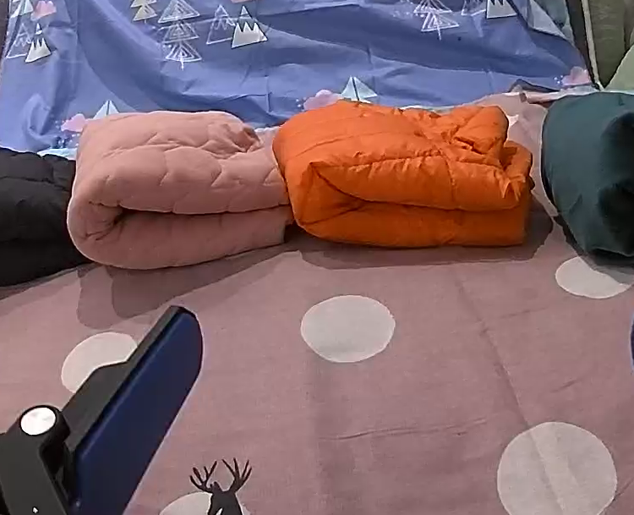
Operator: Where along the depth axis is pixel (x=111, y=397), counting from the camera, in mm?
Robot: Approximately 85 mm.
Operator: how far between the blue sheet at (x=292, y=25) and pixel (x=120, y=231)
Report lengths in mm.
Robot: Approximately 815 mm.
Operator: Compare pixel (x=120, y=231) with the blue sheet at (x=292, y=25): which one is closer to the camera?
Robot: Pixel (x=120, y=231).
